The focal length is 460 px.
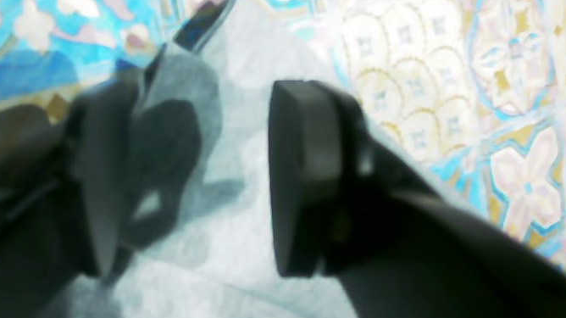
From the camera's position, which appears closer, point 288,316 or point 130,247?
point 130,247

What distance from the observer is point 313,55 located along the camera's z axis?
214mm

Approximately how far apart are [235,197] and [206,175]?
1.7 centimetres

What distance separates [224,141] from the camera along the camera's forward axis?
0.562 feet

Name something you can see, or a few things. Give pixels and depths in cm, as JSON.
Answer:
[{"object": "T-shirt", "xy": [239, 304], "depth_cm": 19.7}]

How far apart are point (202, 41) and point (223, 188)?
0.187 feet

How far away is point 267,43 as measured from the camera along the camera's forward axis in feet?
0.605

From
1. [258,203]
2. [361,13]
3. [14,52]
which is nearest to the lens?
[14,52]

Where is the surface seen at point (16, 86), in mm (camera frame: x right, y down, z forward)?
(-90, -24, 143)

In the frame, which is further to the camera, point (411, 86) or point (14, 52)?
point (411, 86)

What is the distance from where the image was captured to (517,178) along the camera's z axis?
315mm

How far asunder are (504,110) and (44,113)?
266 mm

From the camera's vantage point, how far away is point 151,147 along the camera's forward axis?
0.157m

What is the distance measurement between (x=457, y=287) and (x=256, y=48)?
0.130 metres

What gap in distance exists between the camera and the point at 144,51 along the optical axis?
0.548 feet

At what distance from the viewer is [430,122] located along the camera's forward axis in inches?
10.44

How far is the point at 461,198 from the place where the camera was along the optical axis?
285 millimetres

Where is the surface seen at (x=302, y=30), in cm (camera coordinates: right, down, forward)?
(0.8, -5.9, 21.2)
